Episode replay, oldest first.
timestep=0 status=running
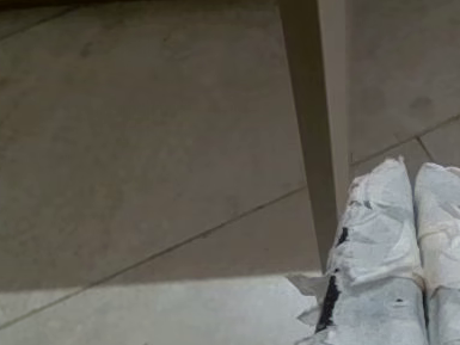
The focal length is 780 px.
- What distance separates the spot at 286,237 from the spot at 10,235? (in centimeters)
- About 27.8 cm.
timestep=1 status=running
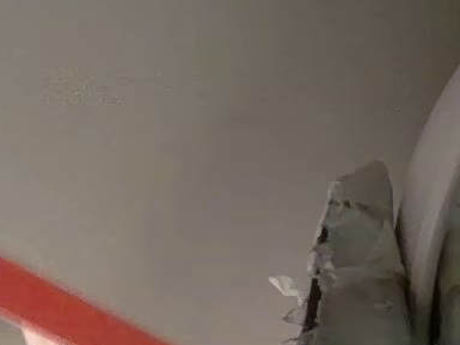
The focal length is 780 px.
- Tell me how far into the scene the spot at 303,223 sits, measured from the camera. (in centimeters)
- I'd say 16.1 cm.
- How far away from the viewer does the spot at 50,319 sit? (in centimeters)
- Looks like 14.9 cm.
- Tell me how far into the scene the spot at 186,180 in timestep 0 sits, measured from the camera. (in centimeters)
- 81.3 cm, roughly.
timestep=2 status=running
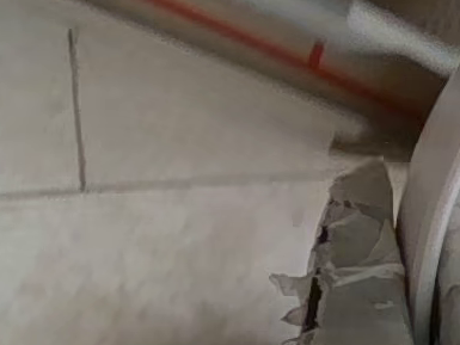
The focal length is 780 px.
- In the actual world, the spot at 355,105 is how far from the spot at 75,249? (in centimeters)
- Around 26.8 cm, point to point.
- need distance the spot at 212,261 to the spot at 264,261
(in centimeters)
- About 4.9 cm, straight-line.
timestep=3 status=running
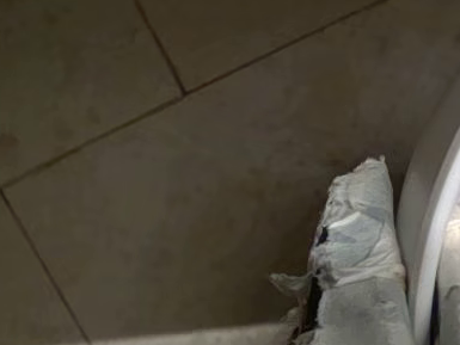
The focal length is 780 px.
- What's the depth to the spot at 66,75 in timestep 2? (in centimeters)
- Roughly 67.2 cm.
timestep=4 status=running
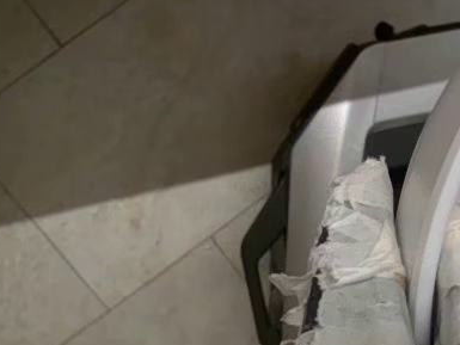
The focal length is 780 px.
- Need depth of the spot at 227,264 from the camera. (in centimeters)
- I'd estimate 115.5 cm.
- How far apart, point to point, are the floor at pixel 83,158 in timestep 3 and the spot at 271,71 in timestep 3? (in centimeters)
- 18.7 cm
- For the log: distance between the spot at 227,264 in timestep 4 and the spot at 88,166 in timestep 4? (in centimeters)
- It's about 24.1 cm.
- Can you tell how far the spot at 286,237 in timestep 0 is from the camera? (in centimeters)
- Estimated at 76.6 cm.
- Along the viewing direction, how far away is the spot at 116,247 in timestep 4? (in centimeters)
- Its depth is about 114.9 cm.
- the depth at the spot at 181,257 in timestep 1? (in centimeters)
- Around 15.6 cm.
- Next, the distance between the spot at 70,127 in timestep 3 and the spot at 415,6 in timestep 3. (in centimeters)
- Approximately 33.9 cm.
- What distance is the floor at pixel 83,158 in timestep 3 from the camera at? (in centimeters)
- It's 72.0 cm away.
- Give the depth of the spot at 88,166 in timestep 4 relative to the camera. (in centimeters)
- Estimated at 113.3 cm.
